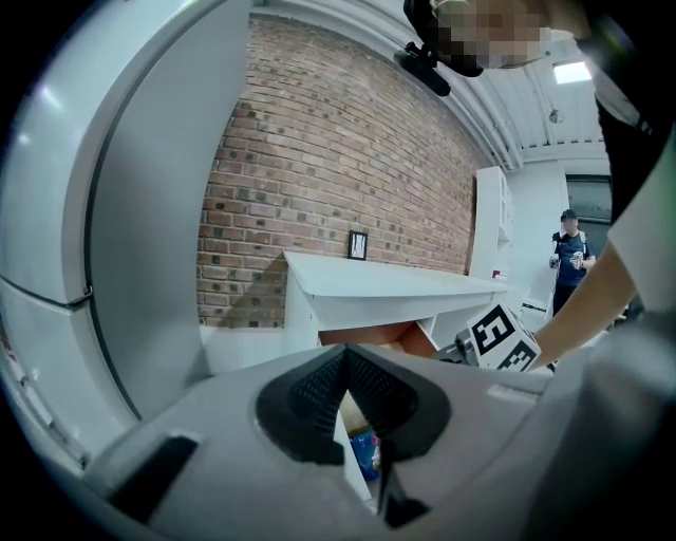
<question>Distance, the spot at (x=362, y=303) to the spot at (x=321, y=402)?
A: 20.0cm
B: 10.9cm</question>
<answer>A</answer>
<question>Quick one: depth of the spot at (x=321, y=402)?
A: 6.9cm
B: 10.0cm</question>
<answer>A</answer>
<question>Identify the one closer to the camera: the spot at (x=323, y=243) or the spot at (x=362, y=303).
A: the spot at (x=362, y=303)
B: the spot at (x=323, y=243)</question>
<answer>A</answer>
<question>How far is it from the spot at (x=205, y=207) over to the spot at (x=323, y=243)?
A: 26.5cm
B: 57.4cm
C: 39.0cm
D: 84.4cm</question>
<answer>B</answer>
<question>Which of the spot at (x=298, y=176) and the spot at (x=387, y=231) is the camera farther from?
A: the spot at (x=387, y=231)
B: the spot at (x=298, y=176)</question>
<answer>A</answer>
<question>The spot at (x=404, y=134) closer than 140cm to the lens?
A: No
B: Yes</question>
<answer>B</answer>
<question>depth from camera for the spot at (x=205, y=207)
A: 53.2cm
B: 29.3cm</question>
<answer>A</answer>
